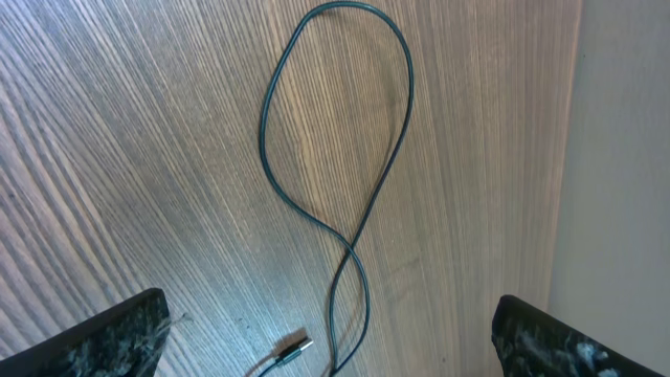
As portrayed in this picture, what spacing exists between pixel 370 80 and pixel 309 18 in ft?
0.210

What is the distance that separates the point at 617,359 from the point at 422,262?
304 mm

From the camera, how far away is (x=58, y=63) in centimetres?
15.8

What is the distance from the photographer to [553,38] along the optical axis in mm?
368

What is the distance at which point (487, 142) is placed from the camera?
0.359 m

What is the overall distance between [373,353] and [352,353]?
0.032 meters

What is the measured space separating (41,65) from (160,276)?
0.129 meters

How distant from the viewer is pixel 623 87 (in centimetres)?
38.6

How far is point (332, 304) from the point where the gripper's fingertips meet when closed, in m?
0.219

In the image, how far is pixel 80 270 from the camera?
188 mm

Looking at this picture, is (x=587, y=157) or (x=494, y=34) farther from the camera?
(x=587, y=157)

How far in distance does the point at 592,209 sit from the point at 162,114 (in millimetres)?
548

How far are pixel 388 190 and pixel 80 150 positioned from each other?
0.220m

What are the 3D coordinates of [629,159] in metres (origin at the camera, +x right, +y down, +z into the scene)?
(0.361, -0.037, 0.412)

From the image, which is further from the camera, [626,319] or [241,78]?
[626,319]

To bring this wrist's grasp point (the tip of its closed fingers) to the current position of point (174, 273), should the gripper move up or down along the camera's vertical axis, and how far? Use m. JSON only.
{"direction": "down", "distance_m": 0.021}

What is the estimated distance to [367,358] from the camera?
35.6 centimetres

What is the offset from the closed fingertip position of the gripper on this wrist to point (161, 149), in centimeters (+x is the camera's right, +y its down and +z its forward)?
(-9.8, -5.7, 9.8)

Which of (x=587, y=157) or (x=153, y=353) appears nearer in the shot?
(x=153, y=353)

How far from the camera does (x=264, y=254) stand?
0.822 feet

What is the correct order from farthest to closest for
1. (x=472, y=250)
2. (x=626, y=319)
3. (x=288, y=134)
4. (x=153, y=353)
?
(x=626, y=319)
(x=472, y=250)
(x=288, y=134)
(x=153, y=353)

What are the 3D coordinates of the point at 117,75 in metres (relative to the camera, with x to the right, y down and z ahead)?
(-0.111, -0.058, 0.172)

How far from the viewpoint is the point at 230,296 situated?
0.246 meters

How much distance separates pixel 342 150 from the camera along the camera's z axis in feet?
0.856

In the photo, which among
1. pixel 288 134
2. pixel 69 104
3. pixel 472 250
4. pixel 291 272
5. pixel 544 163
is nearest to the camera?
pixel 69 104

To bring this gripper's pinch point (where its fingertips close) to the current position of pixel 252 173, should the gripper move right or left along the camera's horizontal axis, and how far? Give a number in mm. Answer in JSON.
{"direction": "left", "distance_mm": 54}

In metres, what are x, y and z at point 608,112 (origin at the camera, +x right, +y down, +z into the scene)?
(0.333, -0.094, 0.409)
